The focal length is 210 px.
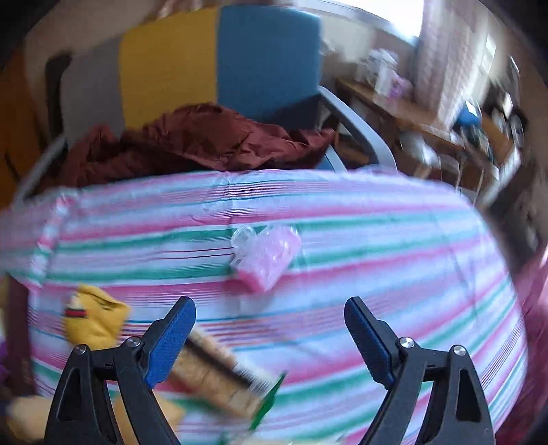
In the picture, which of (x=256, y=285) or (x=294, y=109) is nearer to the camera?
(x=256, y=285)

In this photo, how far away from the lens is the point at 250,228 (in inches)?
9.62

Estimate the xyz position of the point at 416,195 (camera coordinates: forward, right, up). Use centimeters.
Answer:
(31.0, 26.8, 7.9)

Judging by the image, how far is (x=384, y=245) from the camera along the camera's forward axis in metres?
0.243

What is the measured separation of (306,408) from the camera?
139mm

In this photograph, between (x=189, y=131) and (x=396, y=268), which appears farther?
(x=189, y=131)

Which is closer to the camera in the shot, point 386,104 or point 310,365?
point 310,365

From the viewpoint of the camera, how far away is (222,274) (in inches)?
8.28

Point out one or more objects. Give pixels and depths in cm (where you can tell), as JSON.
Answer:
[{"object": "pink plastic pouch", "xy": [265, 257], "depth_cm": 18.9}, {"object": "yellow plush toy", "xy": [94, 318]}]

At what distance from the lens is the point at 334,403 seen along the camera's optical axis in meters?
0.141

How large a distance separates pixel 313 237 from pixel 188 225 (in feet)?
0.494

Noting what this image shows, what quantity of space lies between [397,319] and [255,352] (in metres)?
0.155

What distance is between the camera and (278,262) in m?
0.192

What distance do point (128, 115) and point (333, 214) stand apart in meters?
0.825

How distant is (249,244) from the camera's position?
20.9cm

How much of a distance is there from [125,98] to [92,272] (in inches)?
28.85

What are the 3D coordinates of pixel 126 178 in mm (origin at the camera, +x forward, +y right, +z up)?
(343, -290, 123)

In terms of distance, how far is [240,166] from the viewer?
0.320 meters
